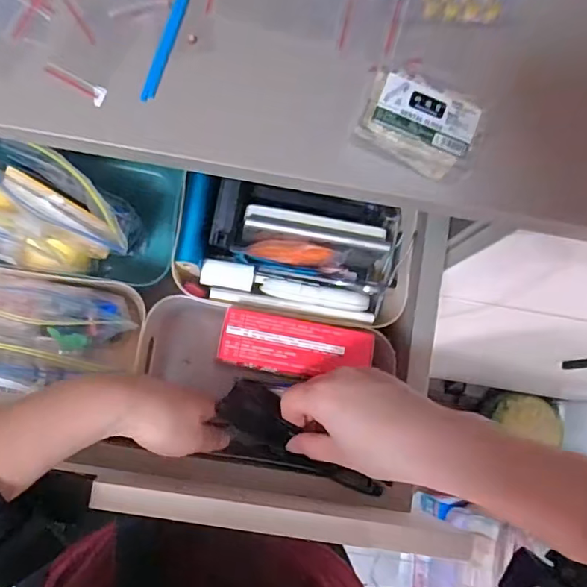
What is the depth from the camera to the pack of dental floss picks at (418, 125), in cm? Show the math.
Opposite edges: (366, 106), (471, 149)
Physical span parallel to the image plane ≈ 7.3 cm
Span in pixels = √((471 − 366)² + (149 − 106)²) = 113 px
Focal length ≈ 510 px
Distance = focal length × physical span / span in pixels = 510 × 7.3 / 113 = 32.9 cm
